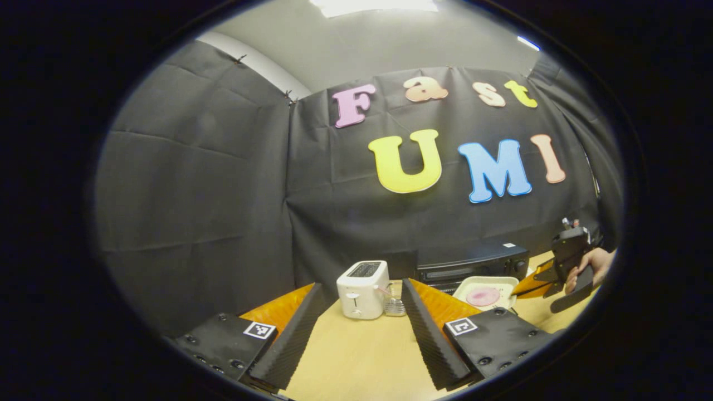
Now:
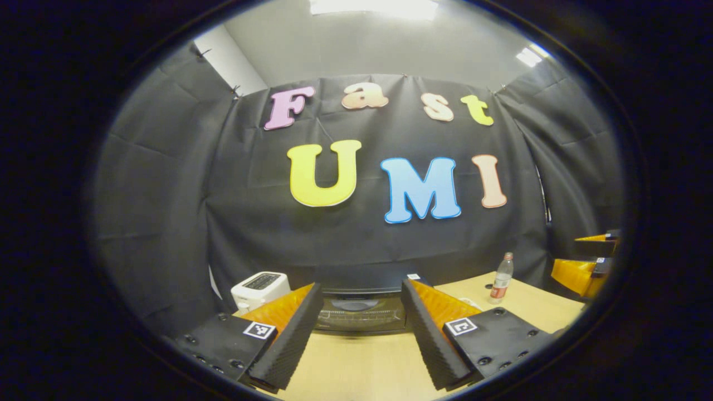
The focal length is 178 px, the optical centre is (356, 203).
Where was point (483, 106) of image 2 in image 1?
[524, 90]
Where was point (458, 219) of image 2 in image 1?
[530, 195]
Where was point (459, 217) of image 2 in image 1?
[531, 193]
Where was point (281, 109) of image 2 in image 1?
[348, 107]
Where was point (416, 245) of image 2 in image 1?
[500, 223]
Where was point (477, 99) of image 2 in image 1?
[517, 84]
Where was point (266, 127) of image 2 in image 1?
[338, 125]
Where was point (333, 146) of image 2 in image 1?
[412, 136]
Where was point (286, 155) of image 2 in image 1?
[367, 148]
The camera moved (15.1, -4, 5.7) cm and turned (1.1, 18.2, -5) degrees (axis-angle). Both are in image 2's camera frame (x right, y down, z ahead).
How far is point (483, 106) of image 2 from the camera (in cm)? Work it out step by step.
Match in image 1: (524, 90)
Lens distortion: too large to triangulate
Estimated depth ~ 86.9 cm
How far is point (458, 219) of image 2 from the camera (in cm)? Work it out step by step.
Match in image 1: (530, 195)
Lens distortion: too large to triangulate
Estimated depth ~ 71.7 cm
